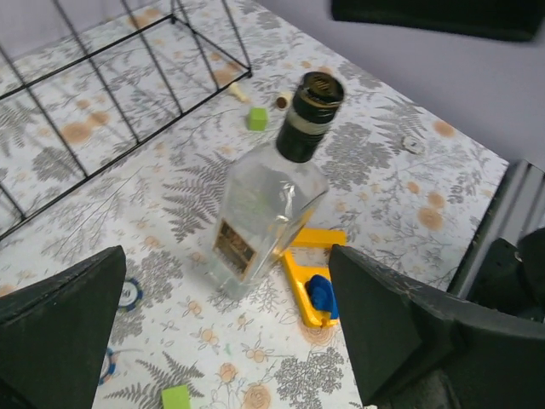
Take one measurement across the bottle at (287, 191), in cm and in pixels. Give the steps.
True span ≈ 6.8 cm
Endpoints: (241, 157), (313, 211)
Span in the image = √((313 - 241)² + (211 - 157)²) = 90 px
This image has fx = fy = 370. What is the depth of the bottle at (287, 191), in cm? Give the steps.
Depth = focal length · true span / span in the image = 370 · 6.8 / 90 = 28.0 cm
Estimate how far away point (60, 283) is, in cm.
9.8
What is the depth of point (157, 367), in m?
0.375
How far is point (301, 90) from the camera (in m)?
0.209
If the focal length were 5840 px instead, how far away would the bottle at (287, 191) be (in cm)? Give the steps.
Depth = focal length · true span / span in the image = 5840 · 6.8 / 90 = 441.2 cm
